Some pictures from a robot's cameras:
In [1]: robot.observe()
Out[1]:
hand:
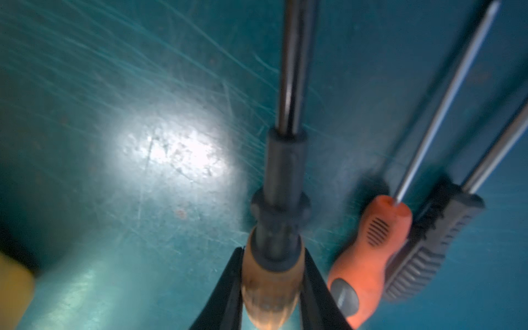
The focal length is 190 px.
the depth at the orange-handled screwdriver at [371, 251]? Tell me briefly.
About 8.6 centimetres.
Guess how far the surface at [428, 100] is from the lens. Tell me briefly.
Close to 6.9 centimetres.
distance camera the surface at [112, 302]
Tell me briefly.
Approximately 13.8 centimetres.
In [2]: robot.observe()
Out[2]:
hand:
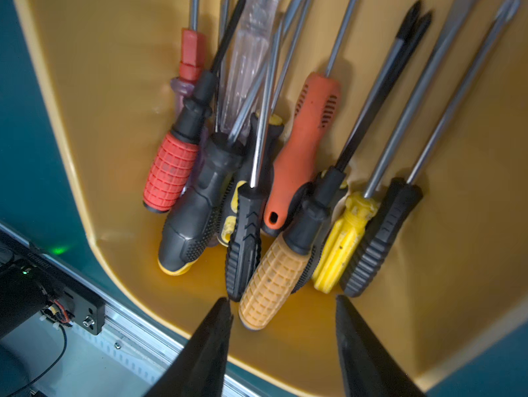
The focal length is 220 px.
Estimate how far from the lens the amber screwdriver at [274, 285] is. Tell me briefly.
Its depth is about 11.3 centimetres.
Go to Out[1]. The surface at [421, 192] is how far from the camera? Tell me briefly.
Maybe 9.1 centimetres.
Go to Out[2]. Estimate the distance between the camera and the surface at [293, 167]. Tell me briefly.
About 11.1 centimetres from the camera.
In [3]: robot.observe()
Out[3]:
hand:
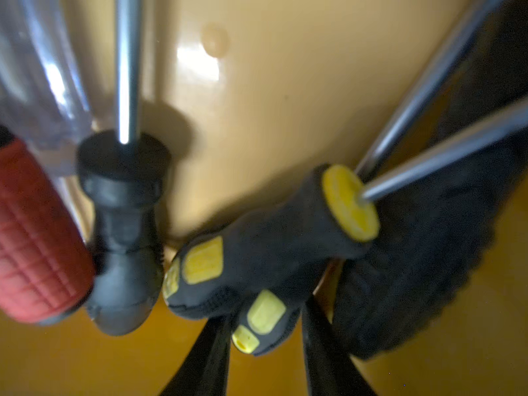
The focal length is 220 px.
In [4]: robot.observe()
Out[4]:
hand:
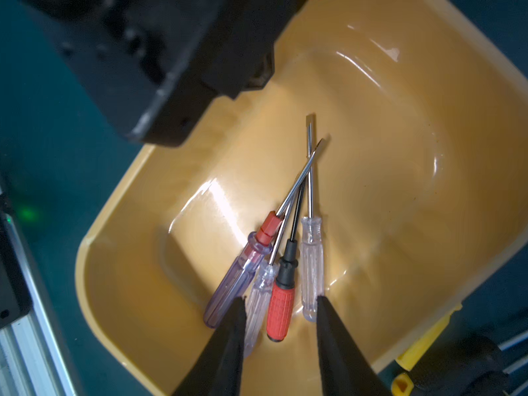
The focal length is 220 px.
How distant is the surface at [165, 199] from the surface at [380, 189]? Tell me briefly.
16.2 centimetres
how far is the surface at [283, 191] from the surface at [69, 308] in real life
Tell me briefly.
24.7 centimetres
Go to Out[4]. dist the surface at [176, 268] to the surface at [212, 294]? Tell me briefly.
About 3.7 centimetres.
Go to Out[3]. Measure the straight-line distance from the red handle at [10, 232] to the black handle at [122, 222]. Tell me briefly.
Looks like 2.3 centimetres.
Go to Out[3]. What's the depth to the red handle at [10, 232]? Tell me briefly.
5.1 centimetres or so.
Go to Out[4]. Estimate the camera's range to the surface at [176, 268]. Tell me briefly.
19.4 centimetres, roughly.
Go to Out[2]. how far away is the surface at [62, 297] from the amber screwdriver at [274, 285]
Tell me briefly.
33.4 centimetres or so.
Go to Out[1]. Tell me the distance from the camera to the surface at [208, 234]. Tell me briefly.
Roughly 10.3 centimetres from the viewpoint.
